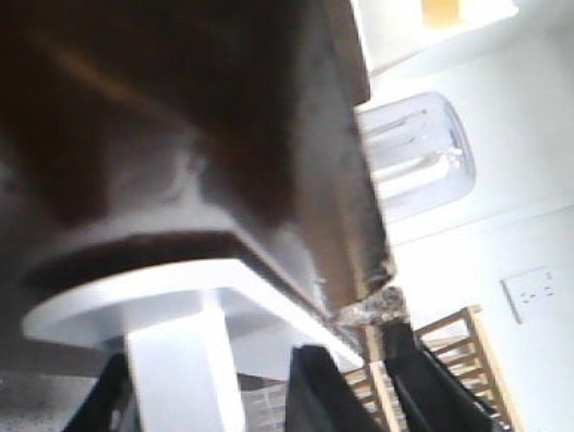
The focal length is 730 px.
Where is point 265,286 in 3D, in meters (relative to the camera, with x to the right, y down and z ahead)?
(-0.003, 0.010, 0.103)

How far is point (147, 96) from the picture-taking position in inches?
2.41

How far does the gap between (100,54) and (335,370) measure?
0.07m

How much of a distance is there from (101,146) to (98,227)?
0.058 ft

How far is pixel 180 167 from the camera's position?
72mm

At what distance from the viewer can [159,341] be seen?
0.310ft

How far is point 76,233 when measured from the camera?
82 mm

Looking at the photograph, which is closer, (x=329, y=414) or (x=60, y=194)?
(x=60, y=194)

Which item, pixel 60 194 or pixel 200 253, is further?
pixel 200 253

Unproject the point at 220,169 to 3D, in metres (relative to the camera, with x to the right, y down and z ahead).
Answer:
(-0.007, -0.005, 0.075)

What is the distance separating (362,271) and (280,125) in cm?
5.7

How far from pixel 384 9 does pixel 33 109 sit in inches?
11.99

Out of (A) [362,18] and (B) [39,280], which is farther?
(A) [362,18]

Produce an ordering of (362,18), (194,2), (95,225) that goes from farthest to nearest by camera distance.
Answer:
1. (362,18)
2. (95,225)
3. (194,2)

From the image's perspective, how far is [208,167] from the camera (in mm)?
74

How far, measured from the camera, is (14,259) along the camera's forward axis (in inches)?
3.35

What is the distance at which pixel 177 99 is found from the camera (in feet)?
0.20

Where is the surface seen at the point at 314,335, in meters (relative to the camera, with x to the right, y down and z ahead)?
(0.005, 0.023, 0.146)

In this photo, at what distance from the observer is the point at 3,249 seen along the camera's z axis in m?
0.08

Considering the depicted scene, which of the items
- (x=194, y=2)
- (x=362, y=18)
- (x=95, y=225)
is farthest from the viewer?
(x=362, y=18)

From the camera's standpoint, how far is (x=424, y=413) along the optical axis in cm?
46.4

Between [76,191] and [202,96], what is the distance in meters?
0.02
